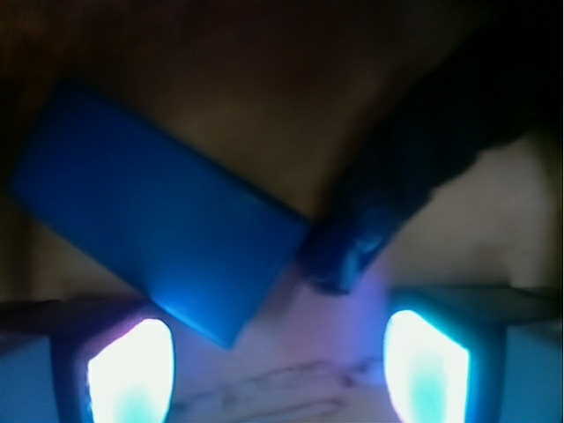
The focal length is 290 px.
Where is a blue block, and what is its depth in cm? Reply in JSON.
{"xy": [153, 206], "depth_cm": 7.1}
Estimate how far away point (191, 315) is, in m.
0.07
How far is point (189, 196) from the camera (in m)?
0.07
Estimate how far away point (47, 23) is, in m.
0.08
